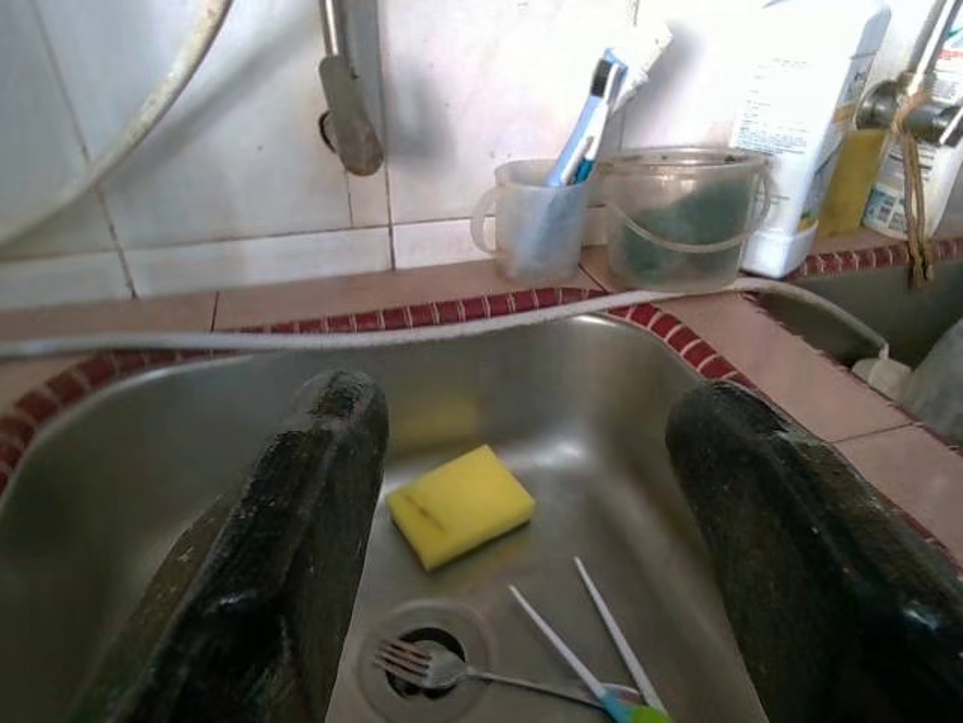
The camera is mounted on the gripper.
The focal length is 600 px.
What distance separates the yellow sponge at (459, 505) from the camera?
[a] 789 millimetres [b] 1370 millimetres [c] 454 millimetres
c
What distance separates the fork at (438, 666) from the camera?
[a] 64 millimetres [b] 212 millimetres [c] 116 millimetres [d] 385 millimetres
d
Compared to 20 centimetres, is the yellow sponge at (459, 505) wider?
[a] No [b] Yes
a
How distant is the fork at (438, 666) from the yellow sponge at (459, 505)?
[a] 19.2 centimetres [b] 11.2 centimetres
b
